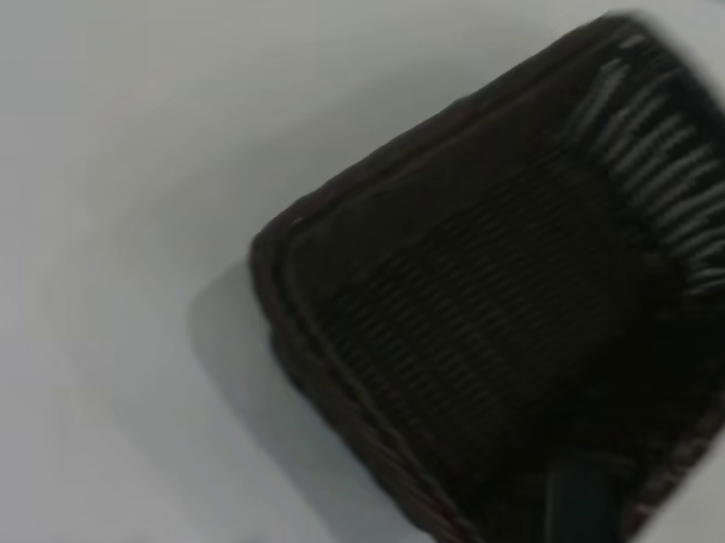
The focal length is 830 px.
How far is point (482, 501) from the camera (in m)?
0.433
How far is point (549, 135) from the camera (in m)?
0.525
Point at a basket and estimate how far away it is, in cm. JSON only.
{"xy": [516, 292], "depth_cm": 49.6}
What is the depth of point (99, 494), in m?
0.401
